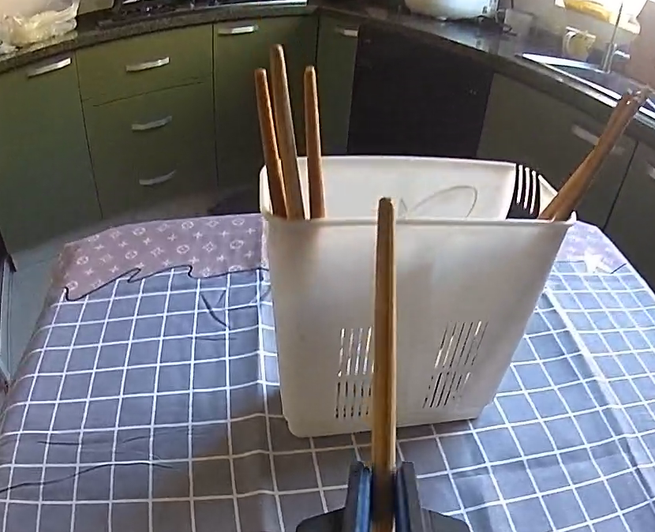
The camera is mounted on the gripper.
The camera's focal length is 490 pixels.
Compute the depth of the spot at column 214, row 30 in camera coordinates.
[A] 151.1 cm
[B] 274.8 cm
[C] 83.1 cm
[A] 151.1 cm
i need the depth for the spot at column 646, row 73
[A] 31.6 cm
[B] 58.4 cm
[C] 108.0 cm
[C] 108.0 cm
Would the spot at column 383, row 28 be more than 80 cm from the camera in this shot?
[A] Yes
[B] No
[A] Yes
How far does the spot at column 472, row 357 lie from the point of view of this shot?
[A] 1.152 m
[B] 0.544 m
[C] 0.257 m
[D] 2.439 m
[C] 0.257 m
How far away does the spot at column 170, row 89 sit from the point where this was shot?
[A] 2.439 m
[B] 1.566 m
[B] 1.566 m
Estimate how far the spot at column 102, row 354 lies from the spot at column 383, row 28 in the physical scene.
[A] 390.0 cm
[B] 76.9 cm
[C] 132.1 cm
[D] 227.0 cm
[C] 132.1 cm
